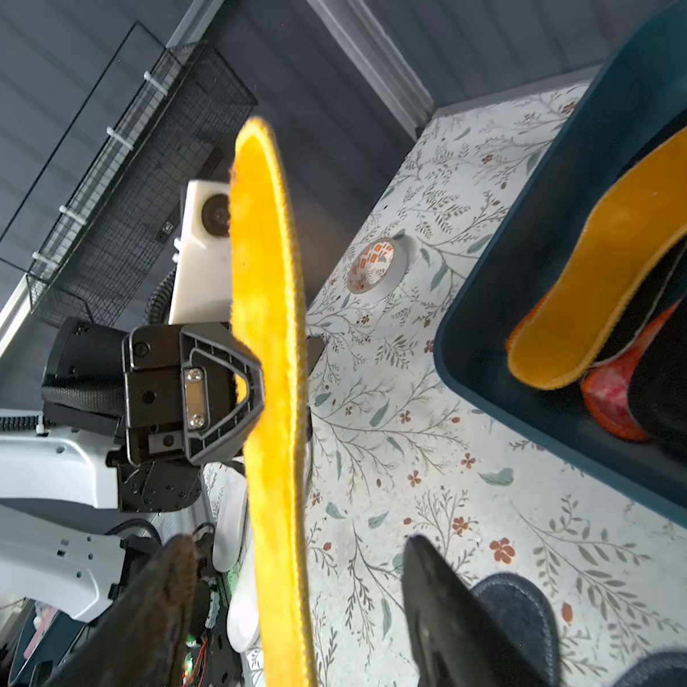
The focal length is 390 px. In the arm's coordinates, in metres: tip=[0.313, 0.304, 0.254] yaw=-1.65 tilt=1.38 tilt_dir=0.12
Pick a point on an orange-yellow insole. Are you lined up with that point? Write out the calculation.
Orange-yellow insole: pixel (643, 239)
Where the gripper would land if lowered straight down: below the image
Gap right in the image ≈ 0.144 m
Gap up in the image ≈ 0.205 m
Image right, in the arm's axes = (cos(yaw), sin(yaw)) = (cos(-1.65), sin(-1.65)) = (-0.079, -0.997)
Image up, in the arm's axes = (-sin(yaw), cos(yaw)) = (0.997, -0.079)
Move = gap right × image right + gap up × image up = 0.144 × (-0.079, -0.997) + 0.205 × (0.997, -0.079) = (0.193, -0.160) m
Goal = tip + move = (0.313, 0.304) + (0.193, -0.160) = (0.506, 0.144) m
Distance to move = √(0.193² + (-0.160)²) = 0.251 m
Lined up (within 0.02 m)? 0.251 ≥ 0.02, so no
